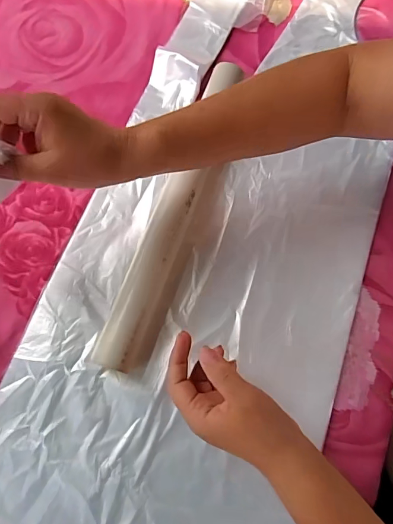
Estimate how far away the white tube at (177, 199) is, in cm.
42.4
